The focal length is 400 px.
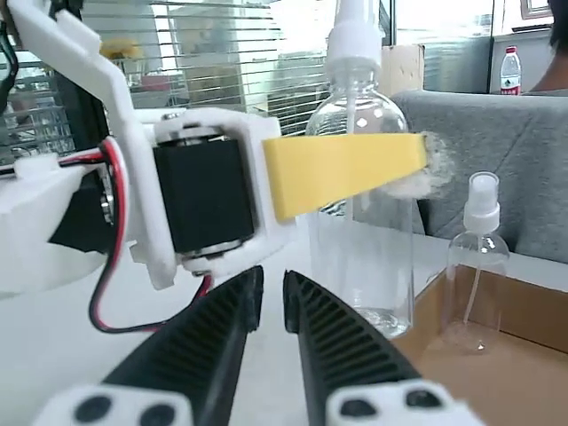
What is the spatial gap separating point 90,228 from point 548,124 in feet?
1.417

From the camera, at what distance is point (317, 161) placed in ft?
0.334

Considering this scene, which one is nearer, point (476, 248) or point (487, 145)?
point (476, 248)

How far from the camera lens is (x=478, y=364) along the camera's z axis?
30.0 cm

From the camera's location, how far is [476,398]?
27.3 centimetres

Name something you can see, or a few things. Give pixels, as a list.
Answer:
- similar red-banded bottle [509,68]

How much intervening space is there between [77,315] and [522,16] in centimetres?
256.9

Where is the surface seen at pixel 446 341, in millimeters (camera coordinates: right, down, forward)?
(124, 103, 322)

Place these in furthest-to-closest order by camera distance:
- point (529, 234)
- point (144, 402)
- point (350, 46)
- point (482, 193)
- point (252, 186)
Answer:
point (529, 234), point (482, 193), point (350, 46), point (252, 186), point (144, 402)

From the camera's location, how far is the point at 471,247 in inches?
11.33

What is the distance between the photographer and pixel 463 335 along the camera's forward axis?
0.313 metres

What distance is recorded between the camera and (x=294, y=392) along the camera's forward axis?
0.293 metres

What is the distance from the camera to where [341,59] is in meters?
0.153

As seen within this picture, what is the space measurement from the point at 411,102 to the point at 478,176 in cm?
26.1

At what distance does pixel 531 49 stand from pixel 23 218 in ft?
8.755

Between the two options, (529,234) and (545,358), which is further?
(529,234)

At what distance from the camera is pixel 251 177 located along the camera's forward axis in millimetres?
99

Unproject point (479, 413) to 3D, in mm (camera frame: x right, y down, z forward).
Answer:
(123, 130, 262)
